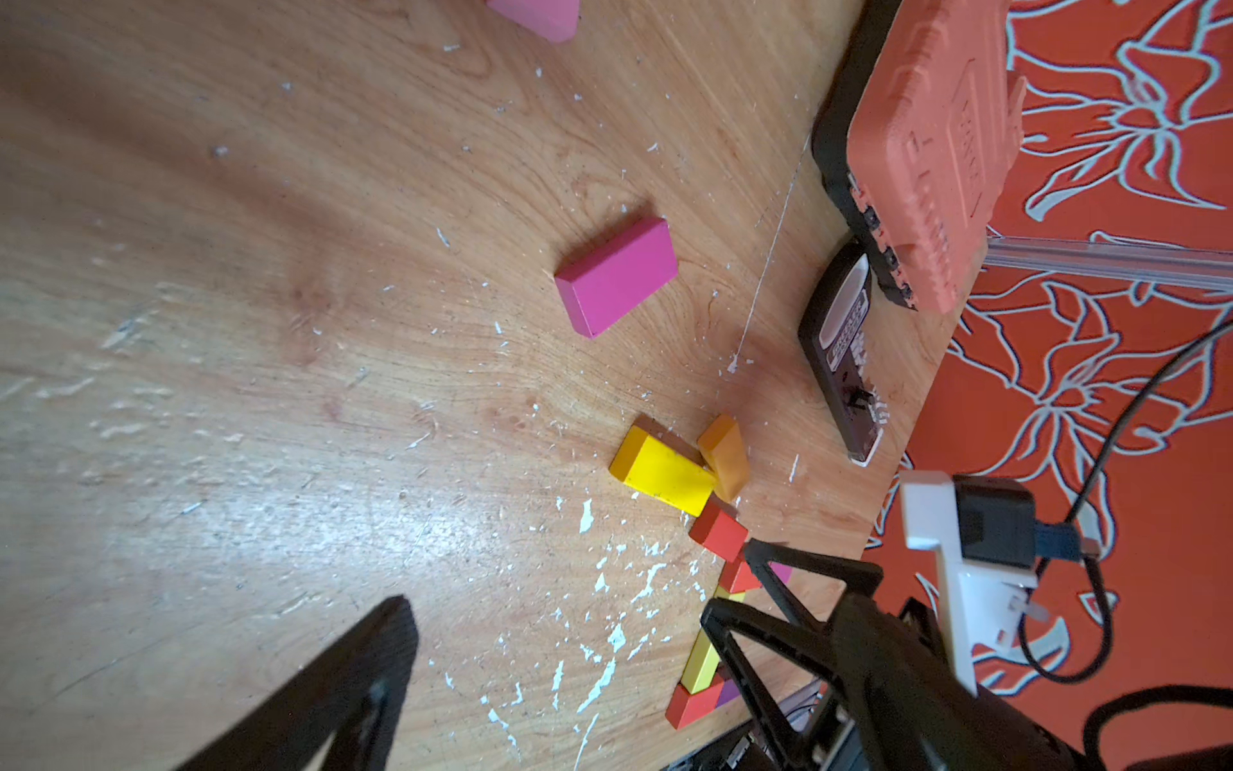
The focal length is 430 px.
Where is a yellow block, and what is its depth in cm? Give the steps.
Location: (648, 464)
Edge pixels: (651, 495), (676, 453)
Span in pixels = √((676 - 651)² + (495 - 453)²) = 49 px
Actual span ≈ 2.8 cm
Distance = focal length · actual span / span in pixels = 430 · 2.8 / 49 = 24.6 cm
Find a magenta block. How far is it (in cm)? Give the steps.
Location: (627, 268)
Edge pixels: (602, 246), (638, 304)
Span in pixels = √((638 - 602)² + (304 - 246)²) = 68 px
Actual span ≈ 3.1 cm
Distance = focal length · actual span / span in pixels = 430 · 3.1 / 68 = 19.6 cm
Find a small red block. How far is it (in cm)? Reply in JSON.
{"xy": [717, 531], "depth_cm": 32.4}
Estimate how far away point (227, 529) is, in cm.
13.9
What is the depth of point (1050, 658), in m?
0.585
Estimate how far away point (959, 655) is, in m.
0.193
